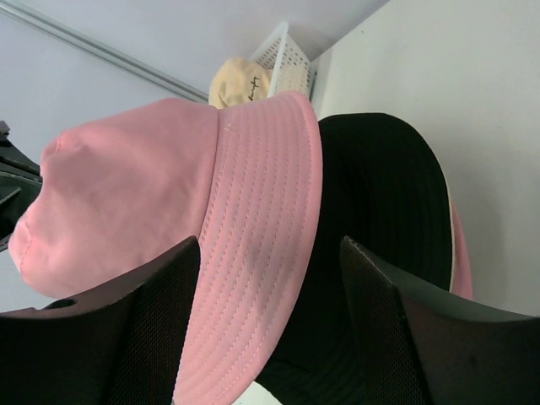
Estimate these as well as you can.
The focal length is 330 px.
If the image were mirrored left to right before planning, on which side, right or left, would the pink hat appear?

right

In the horizontal range covered by the black brim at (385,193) and the pink hat, is the black brim at the left or right end?

right

Does a leftward nudge carry the black brim toward the centre or away from the centre of the image?

toward the centre

